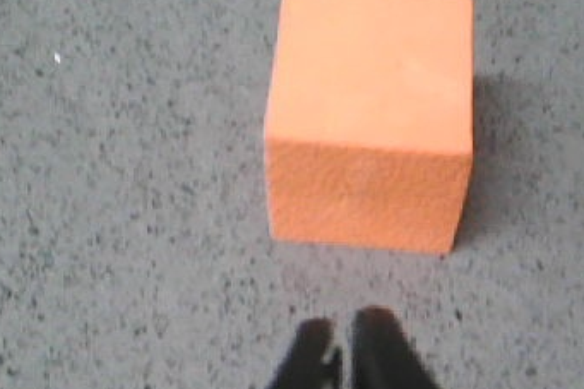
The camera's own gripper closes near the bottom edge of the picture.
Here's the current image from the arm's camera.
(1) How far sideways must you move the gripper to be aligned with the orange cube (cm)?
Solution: right: 0.4 cm
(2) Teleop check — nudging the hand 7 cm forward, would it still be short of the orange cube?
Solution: yep
